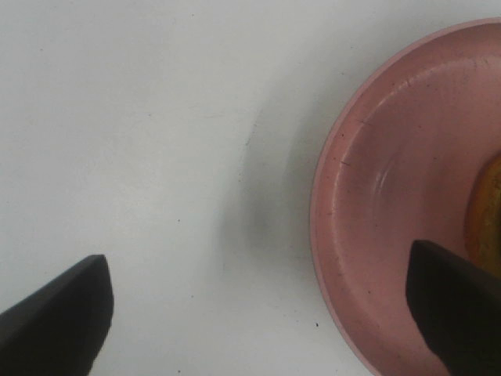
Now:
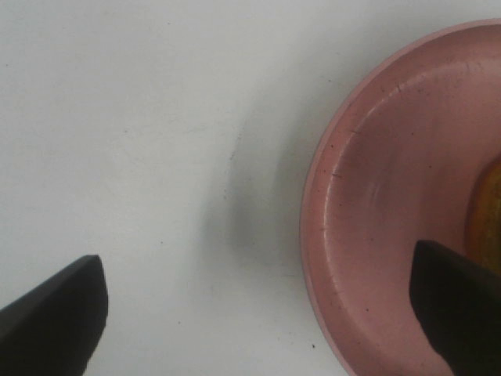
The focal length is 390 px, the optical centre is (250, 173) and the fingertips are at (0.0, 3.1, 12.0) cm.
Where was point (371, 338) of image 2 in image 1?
[372, 318]
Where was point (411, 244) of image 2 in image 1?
[413, 232]
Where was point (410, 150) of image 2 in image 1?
[416, 142]
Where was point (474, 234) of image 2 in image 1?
[474, 223]
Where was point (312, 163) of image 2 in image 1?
[322, 150]
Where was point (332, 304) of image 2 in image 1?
[336, 285]
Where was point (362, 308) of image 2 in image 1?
[365, 290]
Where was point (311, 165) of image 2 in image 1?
[321, 152]
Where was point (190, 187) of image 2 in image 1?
[207, 170]
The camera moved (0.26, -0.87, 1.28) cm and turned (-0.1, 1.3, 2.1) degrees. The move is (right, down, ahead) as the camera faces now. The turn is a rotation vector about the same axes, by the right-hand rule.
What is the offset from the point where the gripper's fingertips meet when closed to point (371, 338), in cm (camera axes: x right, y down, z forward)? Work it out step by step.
Same point in image 1: (372, 318)
Lens distortion: small
Corrected for the turn = (372, 318) rotated by (0.1, -1.3, -2.1) degrees = (367, 312)
Disparity in y = 312 - 338 = -26 px
Pixels from centre = 312 - 173 = 139 px
Depth = (focal length * move down - pixels from centre * move ahead) / disparity = (390 * (-0.87) - 139 * 1.28) / (-26) = (-339.3 - 177.92) / (-26) = -517.22 / (-26) = 19.9 cm
Right of the camera = (x - centre x) * depth / focal length = (371 - 250) * 19.9 / 390 = 6.2 cm
Down from the camera = (y - centre y) * depth / focal length = (338 - 173) * 19.9 / 390 = 8.4 cm
Offset = (right, down, depth) - fingertips = (6.2, 8.4, 19.9) - (0.0, 3.1, 12.0) = (6.2, 5.3, 7.9) cm
Between the fingers? no
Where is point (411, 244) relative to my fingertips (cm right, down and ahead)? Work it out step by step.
Same point in image 1: (413, 232)
Lens distortion: small
Corrected for the turn = (413, 232) rotated by (0.1, -1.3, -2.1) degrees = (405, 225)
Disparity in y = 225 - 244 = -19 px
Pixels from centre = 225 - 173 = 52 px
Depth = (focal length * move down - pixels from centre * move ahead) / disparity = (390 * (-0.87) - 52 * 1.28) / (-19) = (-339.3 - 66.56) / (-19) = -405.86 / (-19) = 21.4 cm
Right of the camera = (x - centre x) * depth / focal length = (411 - 250) * 21.4 / 390 = 8.8 cm
Down from the camera = (y - centre y) * depth / focal length = (244 - 173) * 21.4 / 390 = 3.9 cm
Offset = (right, down, depth) - fingertips = (8.8, 3.9, 21.4) - (0.0, 3.1, 12.0) = (8.8, 0.8, 9.4) cm
Between the fingers? no
